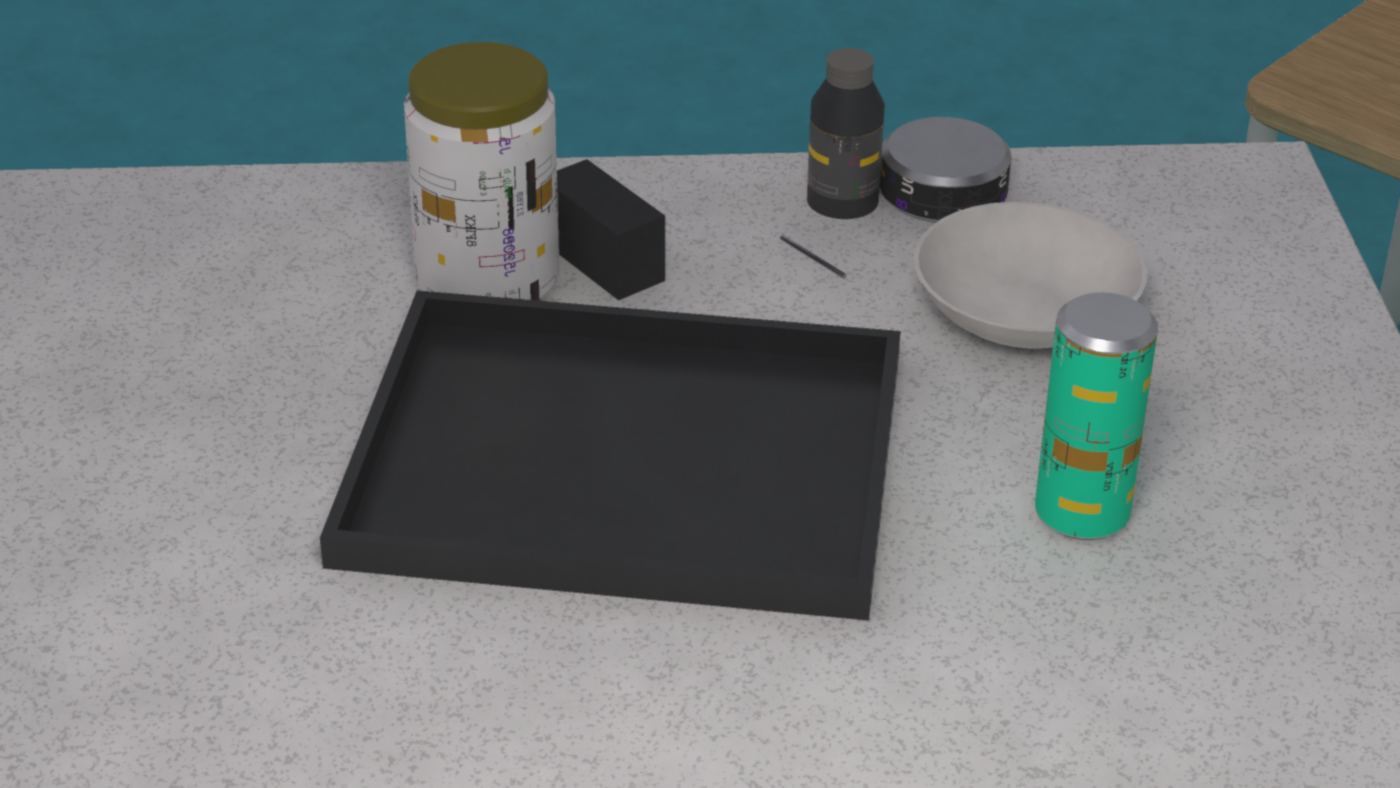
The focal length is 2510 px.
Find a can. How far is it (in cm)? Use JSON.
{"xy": [943, 167], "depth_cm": 162.2}
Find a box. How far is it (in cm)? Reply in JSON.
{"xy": [609, 231], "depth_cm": 153.4}
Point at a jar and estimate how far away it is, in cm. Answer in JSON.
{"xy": [483, 172], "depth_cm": 147.4}
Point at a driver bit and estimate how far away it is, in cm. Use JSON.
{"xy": [813, 256], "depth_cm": 159.5}
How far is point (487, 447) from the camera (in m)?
1.433
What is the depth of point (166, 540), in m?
1.368
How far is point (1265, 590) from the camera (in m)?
1.346
